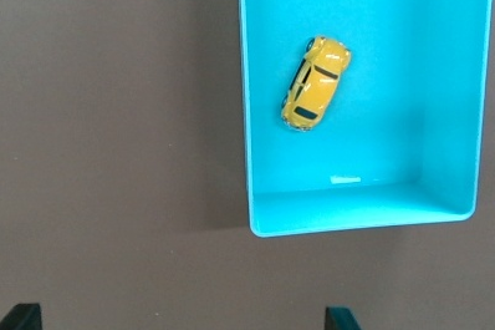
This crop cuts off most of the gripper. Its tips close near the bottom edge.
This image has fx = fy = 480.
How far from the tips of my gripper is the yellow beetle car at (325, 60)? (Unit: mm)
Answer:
416 mm.
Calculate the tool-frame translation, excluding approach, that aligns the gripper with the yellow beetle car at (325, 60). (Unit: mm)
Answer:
131 mm to the right, then 107 mm up.
